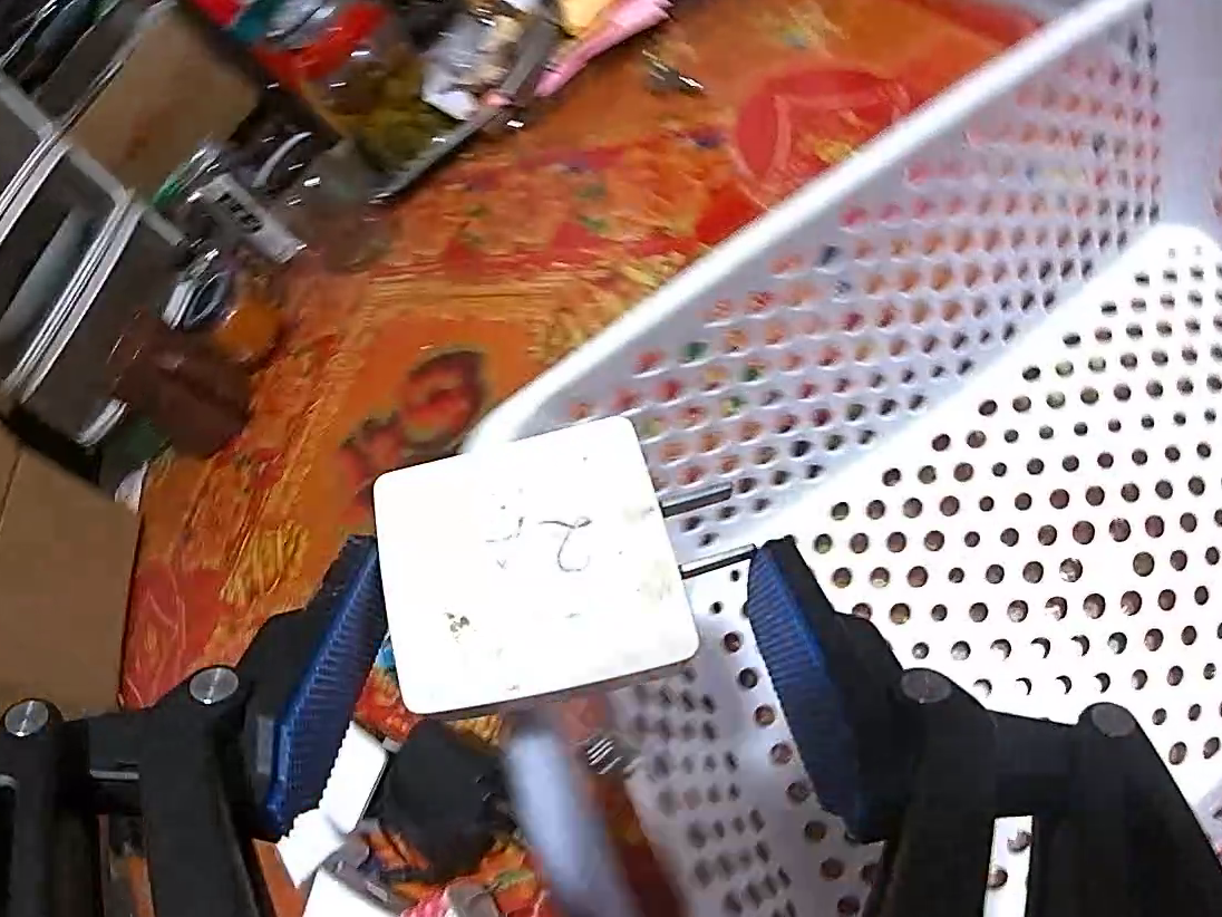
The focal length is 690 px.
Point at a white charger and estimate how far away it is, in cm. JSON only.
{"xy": [533, 567], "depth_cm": 11.9}
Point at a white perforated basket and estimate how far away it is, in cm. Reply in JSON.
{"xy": [1146, 517], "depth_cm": 18.8}
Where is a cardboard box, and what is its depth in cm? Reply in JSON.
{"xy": [20, 561], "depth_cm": 43.2}
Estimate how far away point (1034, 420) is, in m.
0.23
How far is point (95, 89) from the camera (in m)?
0.76
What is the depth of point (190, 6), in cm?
82.4
